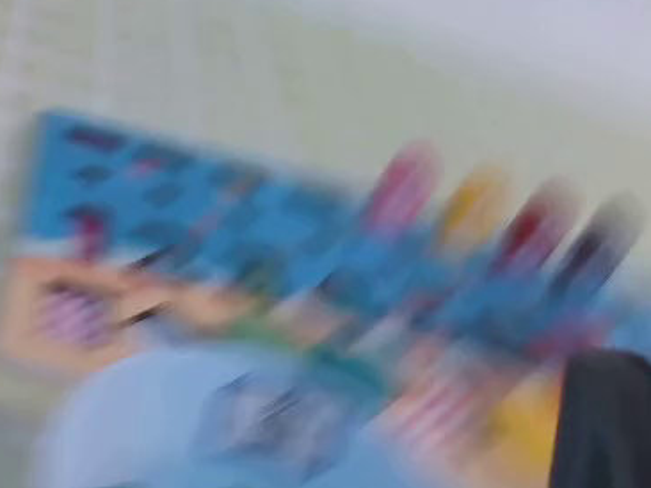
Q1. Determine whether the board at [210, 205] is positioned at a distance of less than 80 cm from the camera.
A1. yes

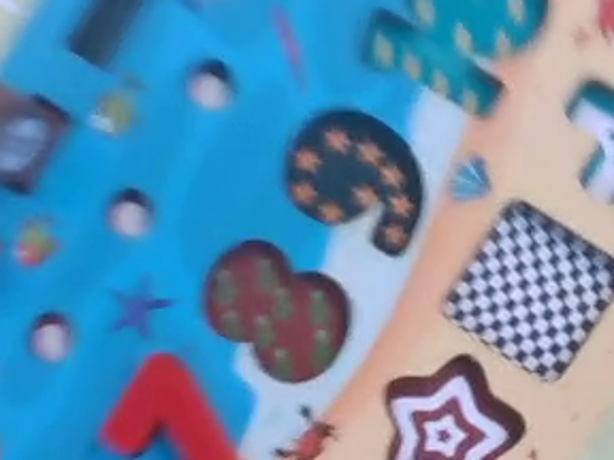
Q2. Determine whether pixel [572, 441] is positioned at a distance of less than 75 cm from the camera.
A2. yes

